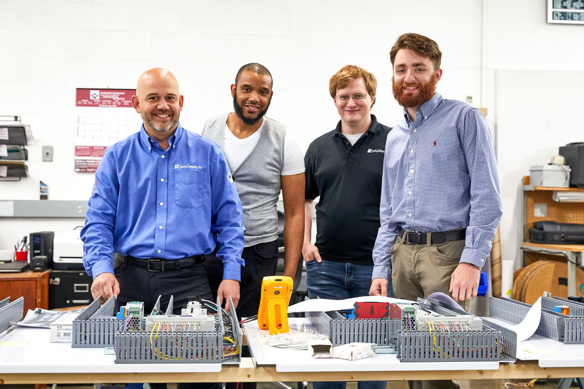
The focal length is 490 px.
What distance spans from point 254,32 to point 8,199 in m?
2.41

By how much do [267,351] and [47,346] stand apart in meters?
0.59

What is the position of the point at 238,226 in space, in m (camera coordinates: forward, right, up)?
(1.90, -0.20, -0.12)

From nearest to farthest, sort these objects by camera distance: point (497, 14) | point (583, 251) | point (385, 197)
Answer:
point (385, 197) → point (583, 251) → point (497, 14)

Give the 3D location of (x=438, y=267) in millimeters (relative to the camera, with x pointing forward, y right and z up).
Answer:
(1729, 514, -256)

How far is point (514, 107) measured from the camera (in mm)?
4375

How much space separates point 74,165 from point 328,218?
2.59 meters

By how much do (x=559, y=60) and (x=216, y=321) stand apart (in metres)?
4.39

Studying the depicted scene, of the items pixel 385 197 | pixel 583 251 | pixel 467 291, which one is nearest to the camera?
pixel 467 291

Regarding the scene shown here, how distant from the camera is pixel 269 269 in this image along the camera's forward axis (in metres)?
2.25

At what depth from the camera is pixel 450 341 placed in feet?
4.02

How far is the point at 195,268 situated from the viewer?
5.88 ft

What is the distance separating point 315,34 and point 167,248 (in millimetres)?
3017

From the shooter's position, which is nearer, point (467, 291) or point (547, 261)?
point (467, 291)

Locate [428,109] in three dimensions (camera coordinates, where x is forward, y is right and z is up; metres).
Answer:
(1.89, 0.52, 0.33)

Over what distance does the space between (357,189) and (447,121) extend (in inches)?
23.5

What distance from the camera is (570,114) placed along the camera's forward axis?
4414 mm

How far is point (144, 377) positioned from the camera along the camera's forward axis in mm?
1181

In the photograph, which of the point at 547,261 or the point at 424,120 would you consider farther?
the point at 547,261

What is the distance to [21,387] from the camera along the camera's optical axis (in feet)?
10.7

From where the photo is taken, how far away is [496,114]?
14.4 ft

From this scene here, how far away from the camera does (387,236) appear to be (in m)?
1.92

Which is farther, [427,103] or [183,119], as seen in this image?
[183,119]
